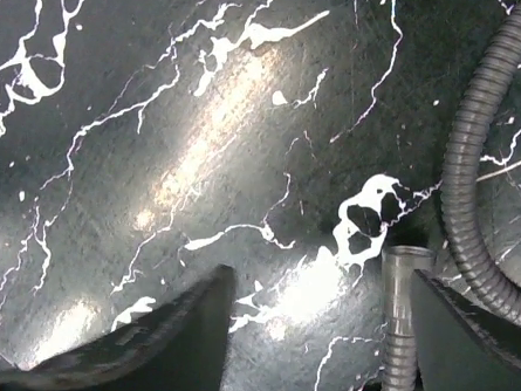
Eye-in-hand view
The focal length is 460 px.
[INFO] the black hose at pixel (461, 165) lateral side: right
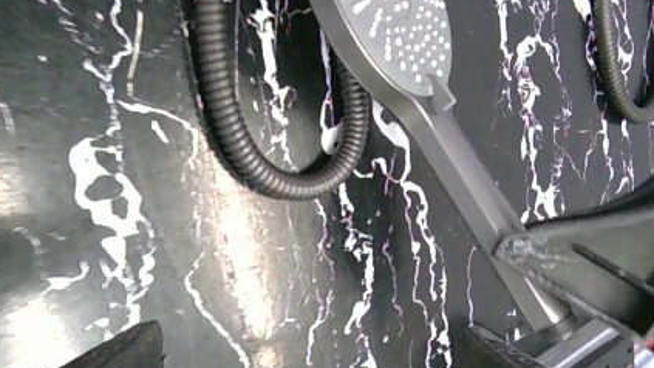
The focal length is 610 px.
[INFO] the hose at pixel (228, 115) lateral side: left
